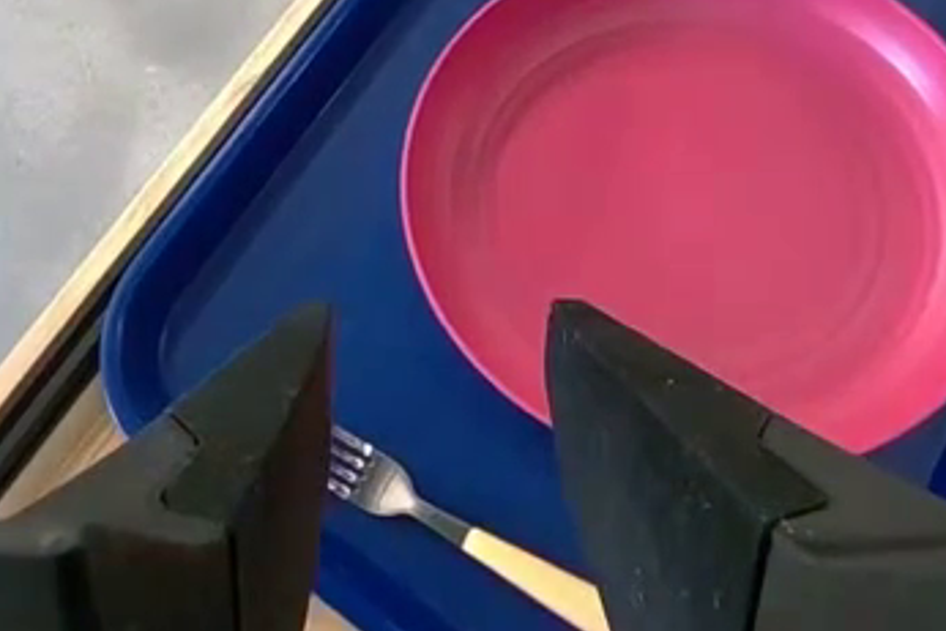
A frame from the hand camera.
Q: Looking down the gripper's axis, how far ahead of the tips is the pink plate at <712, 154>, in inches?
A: It's 11.6 inches.
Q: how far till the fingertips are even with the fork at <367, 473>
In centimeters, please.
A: Still 21.7 centimeters.
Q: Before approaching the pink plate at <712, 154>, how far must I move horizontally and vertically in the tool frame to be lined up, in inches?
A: Aligning the claw with the pink plate at <712, 154> in gripper coordinates takes 5.8 inches to the right and 2.7 inches down.
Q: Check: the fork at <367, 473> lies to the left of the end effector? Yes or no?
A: yes
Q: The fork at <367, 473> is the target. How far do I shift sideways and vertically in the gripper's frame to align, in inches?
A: In the gripper's own frame, pointing the fingers straight at the fork at <367, 473> calls for a shift of 0.5 inches to the left and 7.4 inches down.
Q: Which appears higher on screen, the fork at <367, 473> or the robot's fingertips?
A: In the photo, the robot's fingertips appear higher than the fork at <367, 473>.
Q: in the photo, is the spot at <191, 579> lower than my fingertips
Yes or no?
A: Yes.
